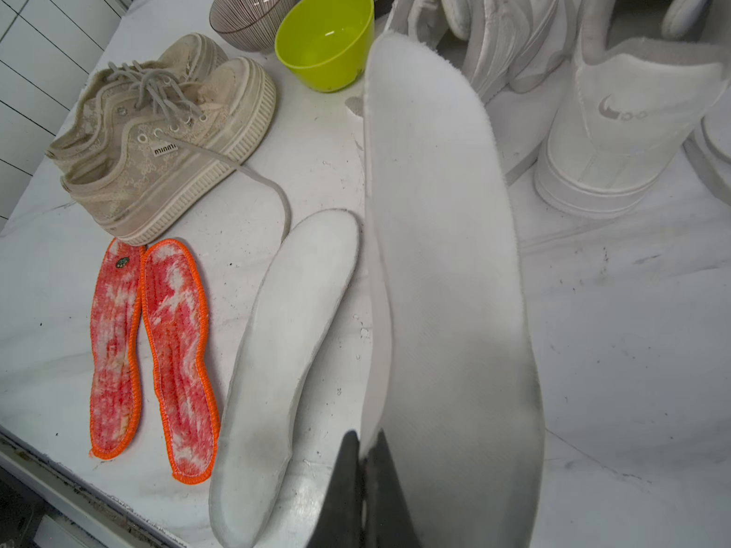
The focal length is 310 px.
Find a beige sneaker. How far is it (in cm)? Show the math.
Location: (160, 164)
Opposite edges: (75, 199), (274, 86)
Span in pixels = √((274 - 75)² + (199 - 86)²) = 229 px
Actual span ≈ 24.3 cm
Distance from the camera = focal length · actual span / span in pixels = 310 · 24.3 / 229 = 32.9 cm
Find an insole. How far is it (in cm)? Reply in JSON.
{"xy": [313, 265], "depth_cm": 29.5}
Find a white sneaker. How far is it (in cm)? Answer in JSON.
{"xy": [661, 44], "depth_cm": 13.7}
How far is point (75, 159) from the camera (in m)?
0.342
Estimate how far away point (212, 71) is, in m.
0.393
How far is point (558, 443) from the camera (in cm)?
20.0
